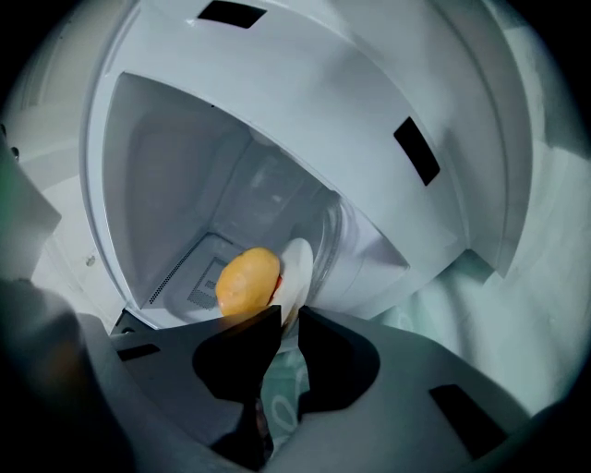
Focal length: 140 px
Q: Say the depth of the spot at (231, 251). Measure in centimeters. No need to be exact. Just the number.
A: 36
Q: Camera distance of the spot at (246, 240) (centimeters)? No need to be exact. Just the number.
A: 39
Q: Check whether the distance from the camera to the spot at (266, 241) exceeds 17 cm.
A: yes
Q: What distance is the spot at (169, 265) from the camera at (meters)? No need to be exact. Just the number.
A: 0.21
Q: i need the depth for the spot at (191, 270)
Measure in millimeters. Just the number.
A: 259
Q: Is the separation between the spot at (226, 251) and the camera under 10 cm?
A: no
